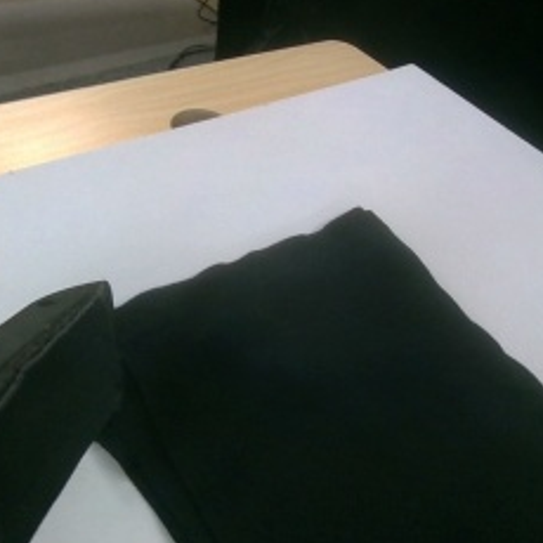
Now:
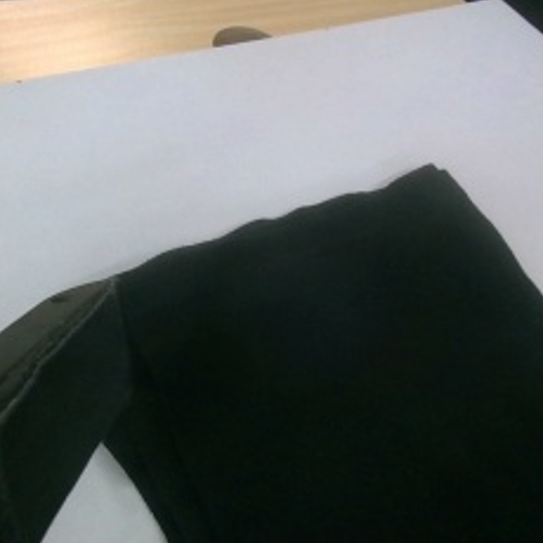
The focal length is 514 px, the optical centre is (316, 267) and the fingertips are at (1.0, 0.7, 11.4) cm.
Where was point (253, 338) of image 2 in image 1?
[221, 355]
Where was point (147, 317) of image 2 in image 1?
[132, 341]
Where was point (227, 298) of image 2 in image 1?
[196, 324]
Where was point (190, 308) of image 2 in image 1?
[166, 333]
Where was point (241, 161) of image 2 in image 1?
[200, 219]
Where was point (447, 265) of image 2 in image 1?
[377, 288]
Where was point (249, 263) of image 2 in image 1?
[213, 296]
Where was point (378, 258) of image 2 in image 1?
[319, 286]
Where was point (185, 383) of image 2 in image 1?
[167, 393]
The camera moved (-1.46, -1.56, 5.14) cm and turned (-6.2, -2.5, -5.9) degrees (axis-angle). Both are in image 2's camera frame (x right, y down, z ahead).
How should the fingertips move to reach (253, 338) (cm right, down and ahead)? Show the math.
Match in image 1: (221, 355)
Lens distortion: small
Without the rotation = (221, 355) rotated by (6.2, 2.5, 5.9) degrees = (239, 289)
Shift in y = 289 − 338 = -49 px
Pixels from centre = 289 − 267 = 22 px
Depth = (focal length × move down − pixels from centre × move ahead) / shift = (514 × (-1.56) − 22 × 5.14) / (-49) = (-801.84 − 113.08) / (-49) = -914.92 / (-49) = 18.7 cm
Right of the camera = (x − centre x) × depth / focal length = (253 − 316) × 18.7 / 514 = -2.3 cm
Down from the camera = (y − centre y) × depth / focal length = (338 − 267) × 18.7 / 514 = 2.6 cm
Offset = (right, down, depth) − fingertips = (-2.3, 2.6, 18.7) − (1.0, 0.7, 11.4) = (-3.3, 1.9, 7.3) cm
Would the fingertips close on that exact spot? no
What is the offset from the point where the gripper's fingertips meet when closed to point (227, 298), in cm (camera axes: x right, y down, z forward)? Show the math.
Match in image 1: (196, 324)
Lens distortion: small
Without the rotation = (196, 324) rotated by (6.2, 2.5, 5.9) degrees = (218, 257)
Shift in y = 257 − 298 = -41 px
Pixels from centre = 257 − 267 = -10 px
Depth = (focal length × move down − pixels from centre × move ahead) / shift = (514 × (-1.56) − (-10) × 5.14) / (-41) = (-801.84 − (-51.4)) / (-41) = -750.44 / (-41) = 18.3 cm
Right of the camera = (x − centre x) × depth / focal length = (227 − 316) × 18.3 / 514 = -3.2 cm
Down from the camera = (y − centre y) × depth / focal length = (298 − 267) × 18.3 / 514 = 1.1 cm
Offset = (right, down, depth) − fingertips = (-3.2, 1.1, 18.3) − (1.0, 0.7, 11.4) = (-4.2, 0.4, 6.9) cm
Would the fingertips close on that exact spot? no
